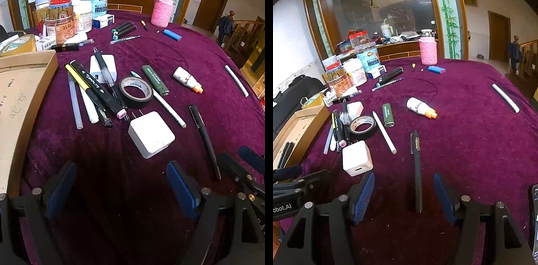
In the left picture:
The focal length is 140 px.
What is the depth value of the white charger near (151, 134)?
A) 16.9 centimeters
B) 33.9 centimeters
A

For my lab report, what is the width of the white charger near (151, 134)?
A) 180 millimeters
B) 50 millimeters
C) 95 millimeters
B

